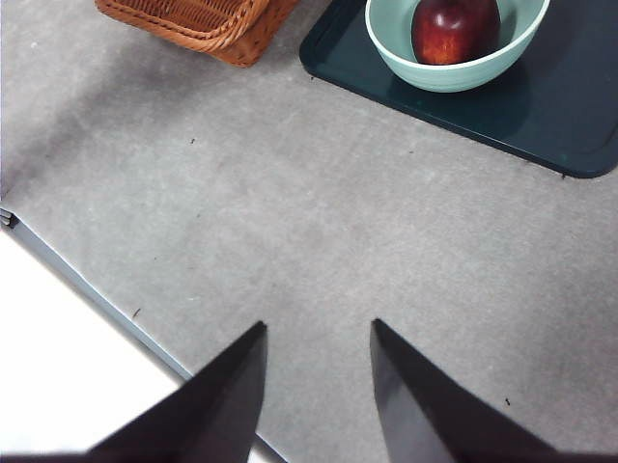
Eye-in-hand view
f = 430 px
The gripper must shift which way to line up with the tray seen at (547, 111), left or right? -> right
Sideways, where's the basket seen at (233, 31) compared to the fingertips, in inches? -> left: 2.6 inches
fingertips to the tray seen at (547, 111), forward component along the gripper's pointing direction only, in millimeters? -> 211 millimeters
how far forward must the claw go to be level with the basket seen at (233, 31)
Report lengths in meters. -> 0.274 meters
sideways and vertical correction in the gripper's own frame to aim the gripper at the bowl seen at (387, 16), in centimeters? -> right: 5.3 centimeters, up: 10.3 centimeters
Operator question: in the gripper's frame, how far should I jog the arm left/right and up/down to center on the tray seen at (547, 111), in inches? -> right: 6.3 inches, up: 1.5 inches
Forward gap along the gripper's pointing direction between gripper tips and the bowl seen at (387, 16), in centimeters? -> 26.2 centimeters
